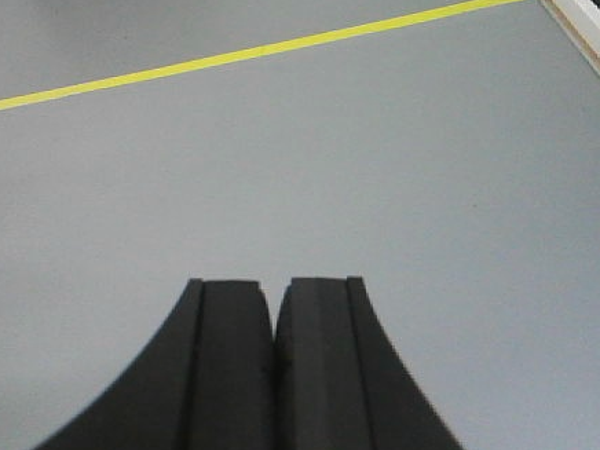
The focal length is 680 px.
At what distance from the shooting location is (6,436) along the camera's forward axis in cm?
113.2

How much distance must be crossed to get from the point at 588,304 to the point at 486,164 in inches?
14.10

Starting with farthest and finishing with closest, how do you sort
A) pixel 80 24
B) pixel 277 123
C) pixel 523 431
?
pixel 80 24 → pixel 277 123 → pixel 523 431

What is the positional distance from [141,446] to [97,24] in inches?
90.01

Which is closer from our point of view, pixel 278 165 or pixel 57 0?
pixel 278 165

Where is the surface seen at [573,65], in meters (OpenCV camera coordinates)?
(0.604, -0.354, 1.496)

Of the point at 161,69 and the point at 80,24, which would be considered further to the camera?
the point at 80,24

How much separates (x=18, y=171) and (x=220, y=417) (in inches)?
67.30

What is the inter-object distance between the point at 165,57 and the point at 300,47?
41.2 cm

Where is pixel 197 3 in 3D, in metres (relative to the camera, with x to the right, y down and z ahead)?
(-0.332, -0.715, 2.111)

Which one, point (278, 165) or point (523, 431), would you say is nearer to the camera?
point (523, 431)

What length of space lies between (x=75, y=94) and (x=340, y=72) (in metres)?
0.764

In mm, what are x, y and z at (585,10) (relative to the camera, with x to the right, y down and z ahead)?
(628, -474, 1479)

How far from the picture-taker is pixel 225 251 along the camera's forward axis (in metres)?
1.320

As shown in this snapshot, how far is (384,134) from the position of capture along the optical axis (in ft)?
4.822

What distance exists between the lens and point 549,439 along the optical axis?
972mm

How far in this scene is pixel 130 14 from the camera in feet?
7.086

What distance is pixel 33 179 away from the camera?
5.301ft

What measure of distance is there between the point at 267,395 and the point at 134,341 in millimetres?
1166

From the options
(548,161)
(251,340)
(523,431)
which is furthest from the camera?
(548,161)

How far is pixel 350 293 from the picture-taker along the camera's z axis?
0.411ft

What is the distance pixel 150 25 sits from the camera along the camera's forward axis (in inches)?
81.52

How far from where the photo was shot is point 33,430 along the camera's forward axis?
1.131 metres
